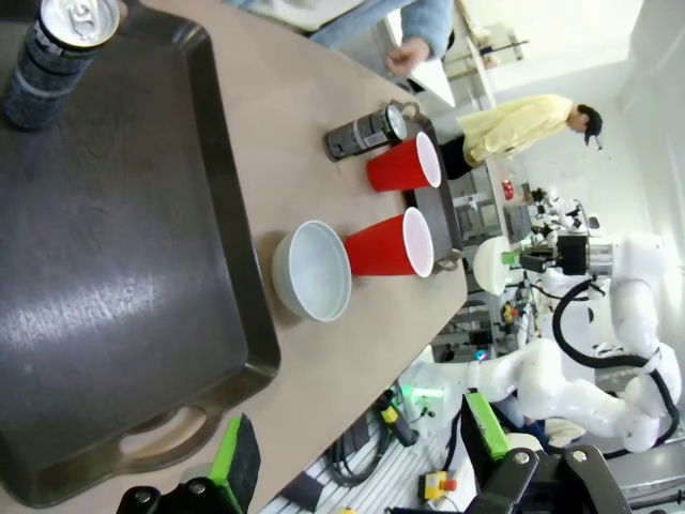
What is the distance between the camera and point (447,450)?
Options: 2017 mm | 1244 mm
1244 mm
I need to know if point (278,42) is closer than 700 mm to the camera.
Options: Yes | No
Yes
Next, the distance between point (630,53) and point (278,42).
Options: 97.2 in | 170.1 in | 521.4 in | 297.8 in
170.1 in
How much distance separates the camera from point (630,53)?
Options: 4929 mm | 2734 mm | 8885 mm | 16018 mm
2734 mm
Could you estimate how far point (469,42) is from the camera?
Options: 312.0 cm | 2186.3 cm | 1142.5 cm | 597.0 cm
312.0 cm
